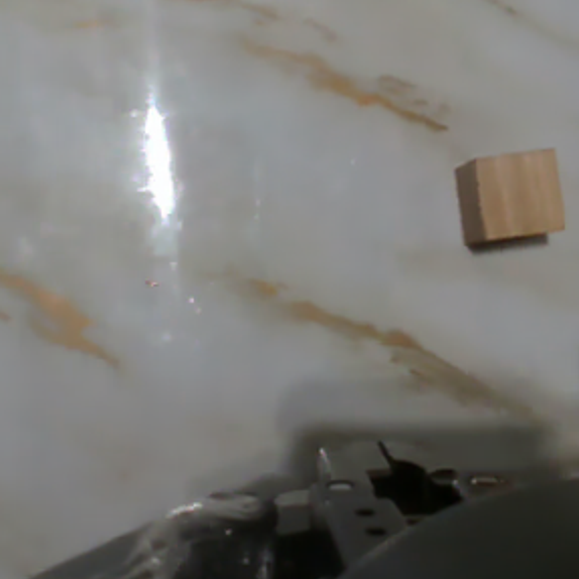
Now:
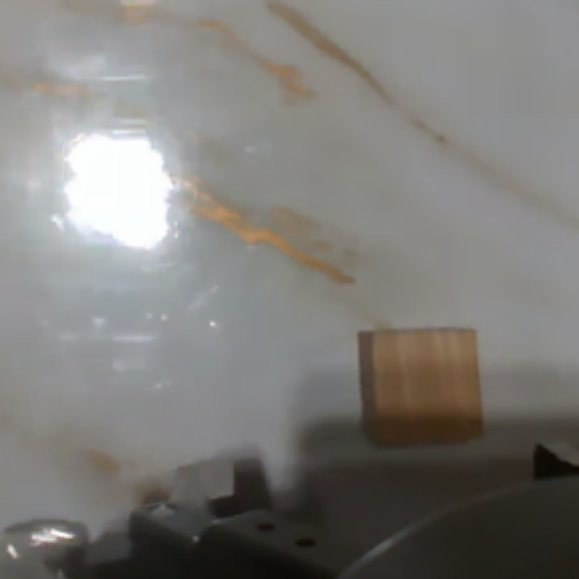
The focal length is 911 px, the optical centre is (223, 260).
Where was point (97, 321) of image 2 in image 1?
[249, 177]
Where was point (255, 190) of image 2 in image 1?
[364, 63]
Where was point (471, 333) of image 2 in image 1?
[551, 152]
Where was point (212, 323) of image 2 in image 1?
[340, 171]
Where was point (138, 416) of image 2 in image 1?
[288, 248]
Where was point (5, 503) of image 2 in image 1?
[190, 323]
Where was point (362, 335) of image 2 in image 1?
[461, 168]
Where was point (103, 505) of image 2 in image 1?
[269, 323]
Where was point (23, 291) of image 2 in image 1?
[188, 158]
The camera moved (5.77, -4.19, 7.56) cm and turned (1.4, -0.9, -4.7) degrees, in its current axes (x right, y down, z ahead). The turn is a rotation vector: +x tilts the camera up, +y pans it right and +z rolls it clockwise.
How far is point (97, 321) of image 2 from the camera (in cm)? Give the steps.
In image 1: (249, 177)
Lens distortion: small
Corrected for the turn = (249, 177) rotated by (-1.4, 0.9, 4.7) degrees = (269, 202)
Parallax in x = 269 − 97 = 172 px
Pixels from centre = 269 − 223 = 46 px
Depth = (focal length × move right − pixels from centre × move ahead) / parallax = (911 × 5.77 − 46 × 7.56) / 172 = (5256.47 − 347.76) / 172 = 4908.71 / 172 = 28.5 cm
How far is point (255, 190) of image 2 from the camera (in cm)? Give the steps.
In image 1: (364, 63)
Lens distortion: small
Corrected for the turn = (364, 63) rotated by (-1.4, 0.9, 4.7) degrees = (393, 98)
Parallax in x = 393 − 255 = 138 px
Pixels from centre = 393 − 223 = 170 px
Depth = (focal length × move right − pixels from centre × move ahead) / parallax = (911 × 5.77 − 170 × 7.56) / 138 = (5256.47 − 1285.2) / 138 = 3971.27 / 138 = 28.8 cm
